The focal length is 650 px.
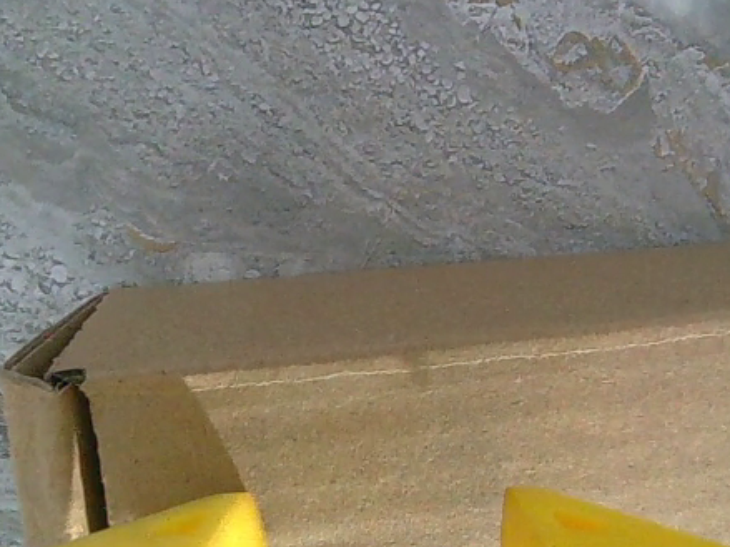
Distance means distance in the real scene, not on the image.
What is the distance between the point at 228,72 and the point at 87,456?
0.077 metres

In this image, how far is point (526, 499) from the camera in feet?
0.274

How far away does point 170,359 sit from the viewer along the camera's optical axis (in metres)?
0.091

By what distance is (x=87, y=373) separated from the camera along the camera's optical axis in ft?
0.282

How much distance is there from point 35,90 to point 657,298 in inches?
4.74

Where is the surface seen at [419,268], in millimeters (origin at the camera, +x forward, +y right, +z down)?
(141, 12, -1)

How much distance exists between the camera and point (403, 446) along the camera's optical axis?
0.319ft

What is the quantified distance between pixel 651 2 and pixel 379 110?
65 millimetres

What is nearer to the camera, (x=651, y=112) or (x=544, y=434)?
(x=544, y=434)

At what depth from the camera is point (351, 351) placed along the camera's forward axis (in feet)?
0.305

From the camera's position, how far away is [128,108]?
126mm

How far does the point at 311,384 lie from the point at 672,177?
105 millimetres

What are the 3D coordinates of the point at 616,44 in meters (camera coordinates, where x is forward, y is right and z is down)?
(0.142, 0.055, -0.050)

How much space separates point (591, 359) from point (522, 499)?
0.028 m

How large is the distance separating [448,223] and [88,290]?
7.6cm

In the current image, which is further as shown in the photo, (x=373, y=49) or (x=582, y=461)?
(x=373, y=49)

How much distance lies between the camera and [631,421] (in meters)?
0.106

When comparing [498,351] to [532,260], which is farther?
[532,260]

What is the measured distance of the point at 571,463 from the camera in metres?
0.105

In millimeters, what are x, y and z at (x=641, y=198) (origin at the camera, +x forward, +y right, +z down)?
(149, 63, -17)

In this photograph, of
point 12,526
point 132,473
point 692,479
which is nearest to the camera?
point 132,473

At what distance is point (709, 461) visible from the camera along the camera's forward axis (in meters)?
0.113

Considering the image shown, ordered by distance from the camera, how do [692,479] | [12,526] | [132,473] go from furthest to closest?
[12,526]
[692,479]
[132,473]
